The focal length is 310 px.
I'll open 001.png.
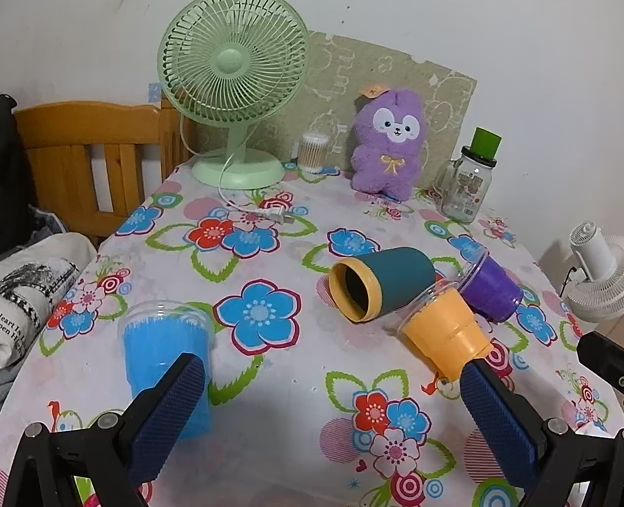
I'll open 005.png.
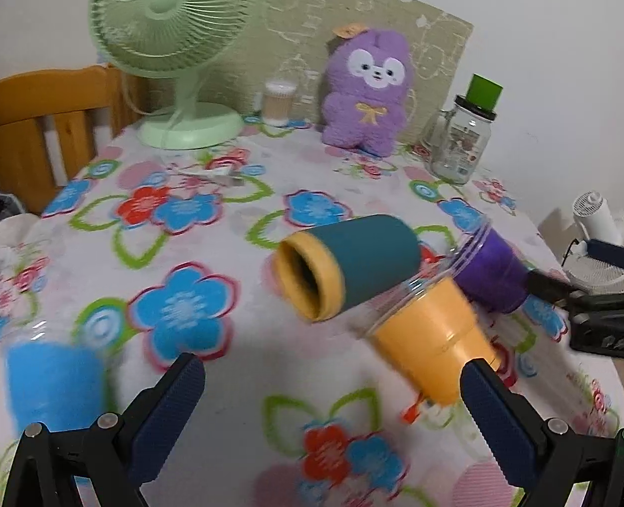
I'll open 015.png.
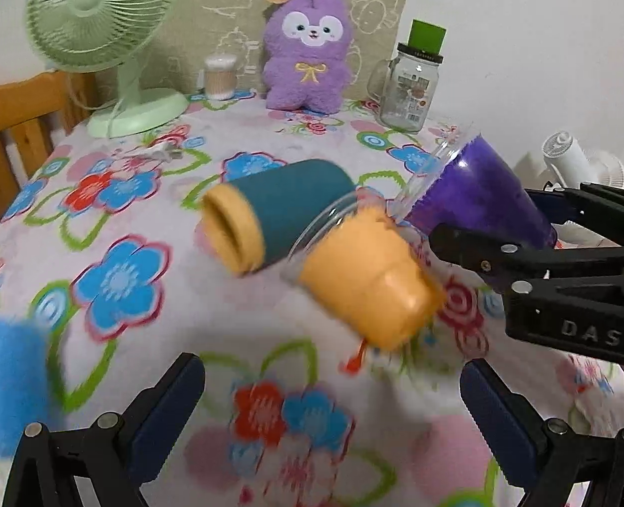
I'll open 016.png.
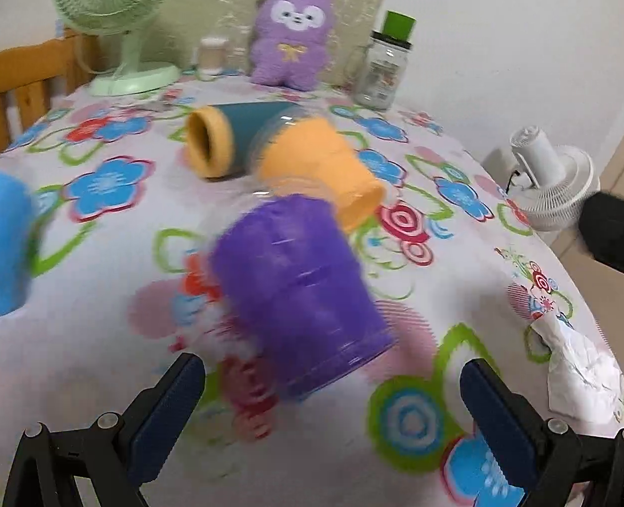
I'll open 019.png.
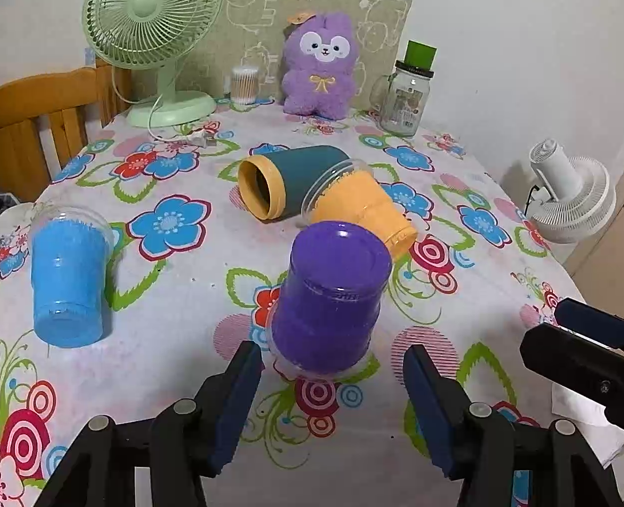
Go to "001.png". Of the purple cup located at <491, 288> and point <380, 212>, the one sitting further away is point <380, 212>.
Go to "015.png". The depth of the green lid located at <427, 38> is 34.9cm.
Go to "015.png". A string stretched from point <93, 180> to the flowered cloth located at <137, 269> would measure 16.9cm.
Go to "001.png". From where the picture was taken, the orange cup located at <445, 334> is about 24.2cm away.
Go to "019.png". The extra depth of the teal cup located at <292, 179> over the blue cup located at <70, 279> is 11.5cm.
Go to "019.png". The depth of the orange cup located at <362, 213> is 23.6cm.
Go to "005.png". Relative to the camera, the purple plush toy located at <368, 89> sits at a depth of 41.5cm.
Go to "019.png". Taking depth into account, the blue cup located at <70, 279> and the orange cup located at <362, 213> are 21.7cm apart.
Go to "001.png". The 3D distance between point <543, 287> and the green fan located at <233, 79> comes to 59.3cm.
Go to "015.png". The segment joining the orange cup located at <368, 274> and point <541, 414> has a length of 17.6cm.
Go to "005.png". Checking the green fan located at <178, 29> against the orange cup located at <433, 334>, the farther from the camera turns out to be the green fan.
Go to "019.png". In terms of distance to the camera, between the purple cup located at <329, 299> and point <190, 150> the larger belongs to point <190, 150>.
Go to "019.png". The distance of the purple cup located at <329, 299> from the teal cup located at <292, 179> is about 15.4cm.
